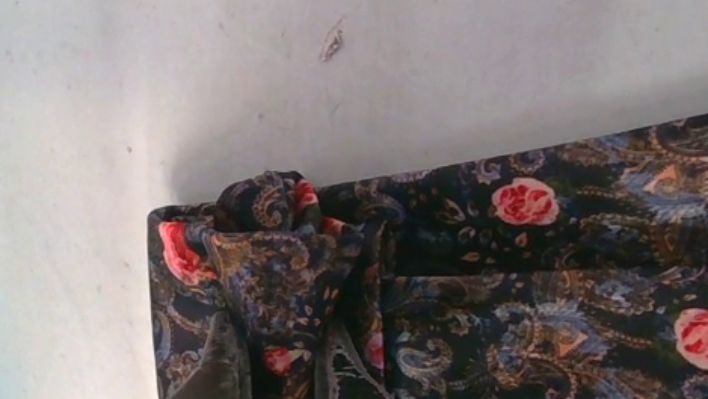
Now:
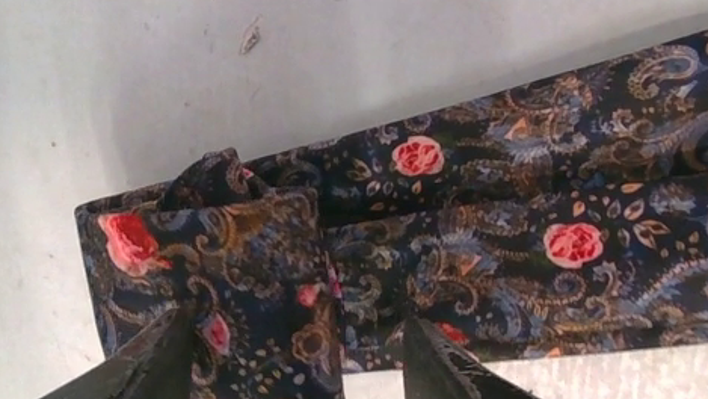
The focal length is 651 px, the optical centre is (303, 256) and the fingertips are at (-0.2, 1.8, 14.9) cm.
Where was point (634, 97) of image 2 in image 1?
out of view
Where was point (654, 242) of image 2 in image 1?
out of view
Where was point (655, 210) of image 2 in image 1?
out of view
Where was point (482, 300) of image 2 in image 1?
[582, 391]
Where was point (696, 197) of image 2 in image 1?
out of view
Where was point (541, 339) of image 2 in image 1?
out of view
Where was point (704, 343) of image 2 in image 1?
out of view
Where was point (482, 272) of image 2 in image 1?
[586, 356]
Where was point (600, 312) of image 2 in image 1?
out of view
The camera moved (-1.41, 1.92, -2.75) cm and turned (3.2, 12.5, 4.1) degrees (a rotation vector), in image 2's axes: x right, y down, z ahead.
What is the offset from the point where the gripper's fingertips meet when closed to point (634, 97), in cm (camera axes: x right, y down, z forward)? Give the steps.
Match in image 1: out of view, so can't triangulate
Estimated depth ≈ 13.9 cm
Right of the camera = (x - centre x) · depth / focal length = (634 - 303) · 13.9 / 651 = 7.1 cm
Down from the camera = (y - centre y) · depth / focal length = (97 - 256) · 13.9 / 651 = -3.4 cm
From the fingertips = (right, down, depth) - fingertips = (7.1, -3.4, 13.9) - (-0.2, 1.8, 14.9) = (7.3, -5.2, -1.0) cm
Would the fingertips close on that exact spot? no
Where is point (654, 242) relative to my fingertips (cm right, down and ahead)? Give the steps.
Match in image 1: out of view, so can't triangulate
Estimated depth ≈ 13.9 cm
Right of the camera = (x - centre x) · depth / focal length = (654 - 303) · 13.9 / 651 = 7.5 cm
Down from the camera = (y - centre y) · depth / focal length = (242 - 256) · 13.9 / 651 = -0.3 cm
From the fingertips = (right, down, depth) - fingertips = (7.5, -0.3, 13.9) - (-0.2, 1.8, 14.9) = (7.7, -2.1, -1.0) cm
Would the fingertips close on that exact spot? no
